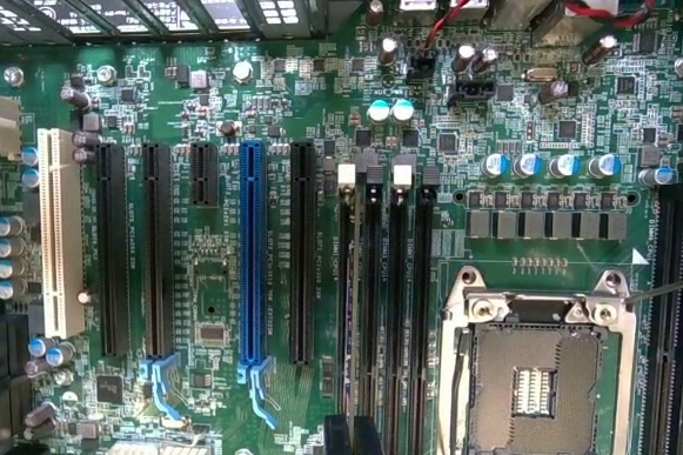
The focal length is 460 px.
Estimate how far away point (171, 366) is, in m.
0.200
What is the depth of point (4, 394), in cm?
19.2
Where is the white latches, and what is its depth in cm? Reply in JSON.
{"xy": [346, 176], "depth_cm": 17.2}
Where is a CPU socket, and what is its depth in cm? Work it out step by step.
Location: (531, 379)
Opposite edges: (438, 384), (632, 396)
Size in pixels = sqrt((632 - 438)**2 + (396 - 384)**2) = 194 px
Real size ~ 7.9 cm
Depth = focal length * real size / size in pixels = 460 * 7.9 / 194 = 18.7 cm
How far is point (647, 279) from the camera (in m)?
0.183
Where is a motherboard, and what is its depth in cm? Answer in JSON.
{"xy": [207, 285], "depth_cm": 20.0}
